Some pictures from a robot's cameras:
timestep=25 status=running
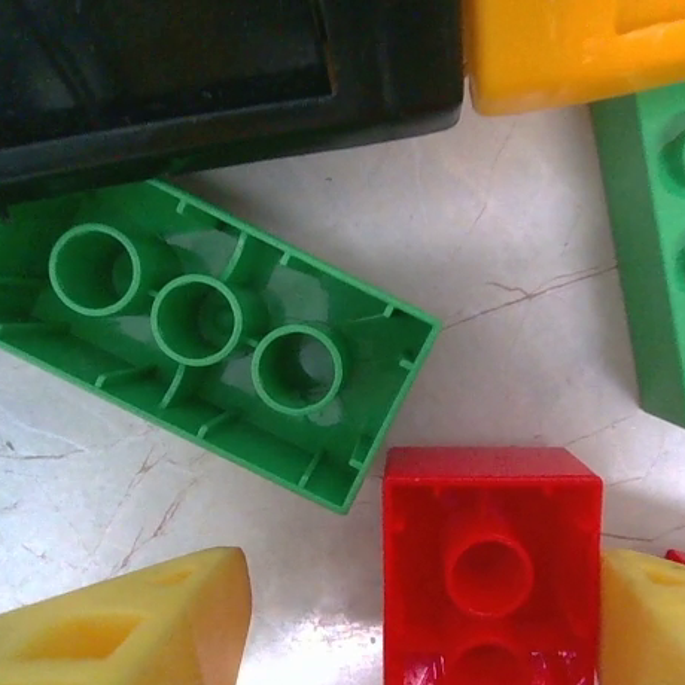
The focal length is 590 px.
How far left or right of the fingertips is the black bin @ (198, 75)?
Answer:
left by 0.025 metres
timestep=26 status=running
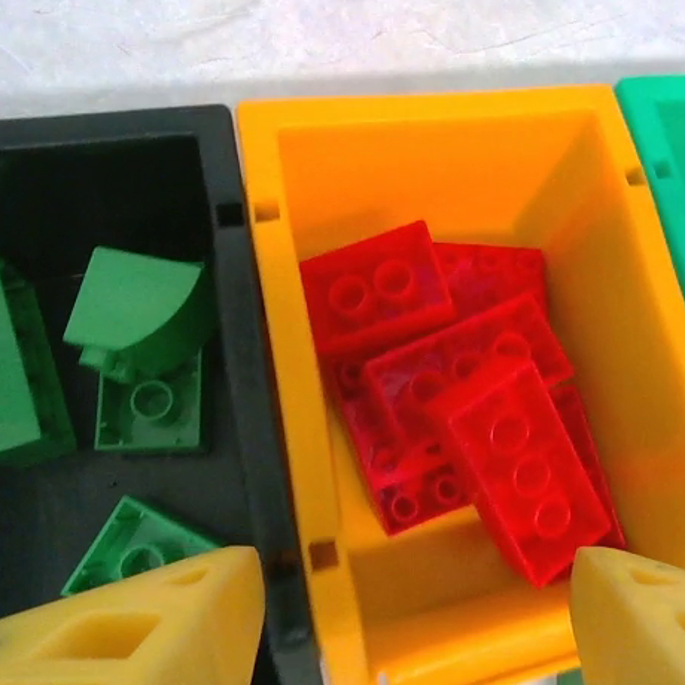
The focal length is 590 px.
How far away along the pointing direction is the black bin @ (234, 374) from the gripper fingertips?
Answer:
0.058 metres
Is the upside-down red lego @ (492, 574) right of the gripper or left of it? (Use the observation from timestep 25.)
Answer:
right
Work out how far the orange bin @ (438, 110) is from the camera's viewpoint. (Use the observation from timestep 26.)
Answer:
0.173 metres
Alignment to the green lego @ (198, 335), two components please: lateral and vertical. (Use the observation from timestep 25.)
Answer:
left by 0.037 metres, up by 0.032 metres
